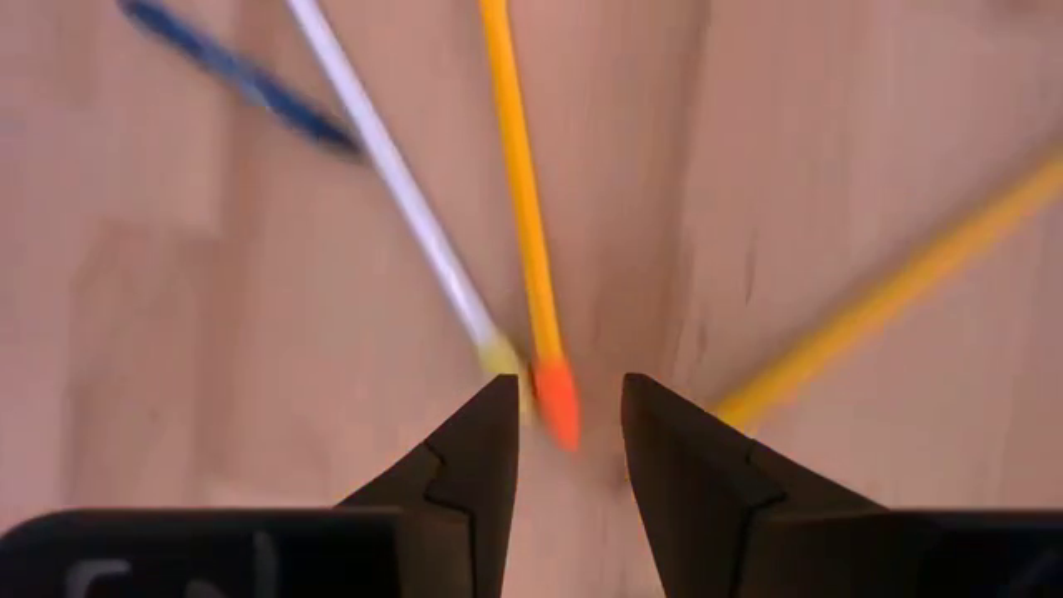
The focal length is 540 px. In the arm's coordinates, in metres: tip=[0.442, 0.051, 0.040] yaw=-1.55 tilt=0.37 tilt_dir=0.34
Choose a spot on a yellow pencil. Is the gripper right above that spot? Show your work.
Yellow pencil: pixel (555, 384)
Spot straight below the gripper: (583, 365)
Offset right in the picture ≈ -0.007 m
Offset up in the picture ≈ -0.004 m
Picture right, in the arm's axes = (cos(yaw), sin(yaw)) = (cos(-1.55), sin(-1.55)) = (0.021, -1.000)
Picture up, in the arm's axes = (-sin(yaw), cos(yaw)) = (1.000, 0.021)
Move = offset right · picture right + offset up · picture up = -0.007 · (0.021, -1.000) + (-0.004) · (1.000, 0.021) = (-0.004, 0.007) m
New position = tip + move = (0.442, 0.051) + (-0.004, 0.007) = (0.438, 0.058) m
Distance to move = √((-0.004)² + 0.007²) = 0.008 m
Lined up (within 0.02 m)? 0.008 < 0.02, so yes
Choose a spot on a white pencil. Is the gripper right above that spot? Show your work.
White pencil: pixel (495, 351)
Spot straight below the gripper: (583, 365)
Offset right in the picture ≈ -0.024 m
Offset up in the picture ≈ 0.004 m
Picture right, in the arm's axes = (cos(yaw), sin(yaw)) = (cos(-1.55), sin(-1.55)) = (0.021, -1.000)
Picture up, in the arm's axes = (-sin(yaw), cos(yaw)) = (1.000, 0.021)
Move = offset right · picture right + offset up · picture up = -0.024 · (0.021, -1.000) + 0.004 · (1.000, 0.021) = (0.003, 0.024) m
New position = tip + move = (0.442, 0.051) + (0.003, 0.024) = (0.445, 0.075) m
Distance to move = √(0.003² + 0.024²) = 0.024 m
Lined up (within 0.02 m)? 0.024 ≥ 0.02, so no
